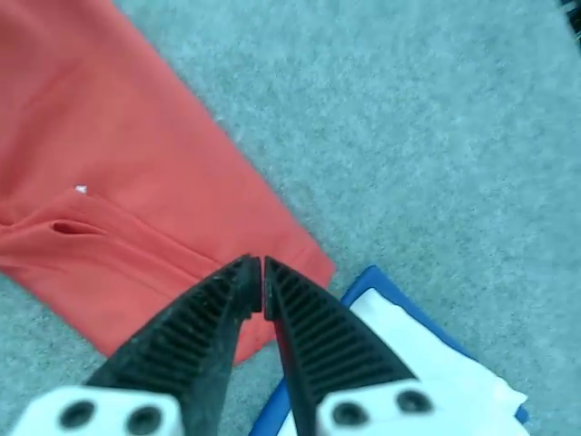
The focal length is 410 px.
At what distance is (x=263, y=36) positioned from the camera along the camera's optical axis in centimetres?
24.8

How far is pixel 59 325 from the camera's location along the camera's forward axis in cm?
23.2

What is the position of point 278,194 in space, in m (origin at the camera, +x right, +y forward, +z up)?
(-0.005, 0.260, 0.012)

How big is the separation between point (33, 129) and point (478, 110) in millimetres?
286

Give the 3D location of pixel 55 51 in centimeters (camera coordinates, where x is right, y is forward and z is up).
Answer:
(-12.1, 21.7, 8.5)

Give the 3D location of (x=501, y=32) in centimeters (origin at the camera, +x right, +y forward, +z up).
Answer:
(15.5, 29.7, 13.0)

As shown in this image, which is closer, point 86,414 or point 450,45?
point 86,414

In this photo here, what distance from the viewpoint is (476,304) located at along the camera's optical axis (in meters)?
0.315

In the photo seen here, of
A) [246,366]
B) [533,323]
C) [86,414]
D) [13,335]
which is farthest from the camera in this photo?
[533,323]

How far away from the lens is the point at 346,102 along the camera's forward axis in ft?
0.879

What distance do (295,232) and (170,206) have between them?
0.079 meters

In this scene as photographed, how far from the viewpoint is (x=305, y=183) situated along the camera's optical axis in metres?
0.265

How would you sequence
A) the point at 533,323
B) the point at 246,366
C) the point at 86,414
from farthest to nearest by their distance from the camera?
the point at 533,323 > the point at 246,366 > the point at 86,414

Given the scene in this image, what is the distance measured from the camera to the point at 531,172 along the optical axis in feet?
1.046

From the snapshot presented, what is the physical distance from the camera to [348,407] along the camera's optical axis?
2.97 inches

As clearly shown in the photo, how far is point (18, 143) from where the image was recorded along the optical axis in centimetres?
21.7

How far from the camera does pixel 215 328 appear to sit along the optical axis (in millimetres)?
99

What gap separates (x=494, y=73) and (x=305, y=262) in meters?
0.194

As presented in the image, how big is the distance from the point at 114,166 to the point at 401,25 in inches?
7.97

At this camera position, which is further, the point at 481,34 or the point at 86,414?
the point at 481,34

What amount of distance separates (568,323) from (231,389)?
0.940ft

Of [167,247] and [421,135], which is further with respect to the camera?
[421,135]

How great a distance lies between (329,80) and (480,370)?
0.226 metres
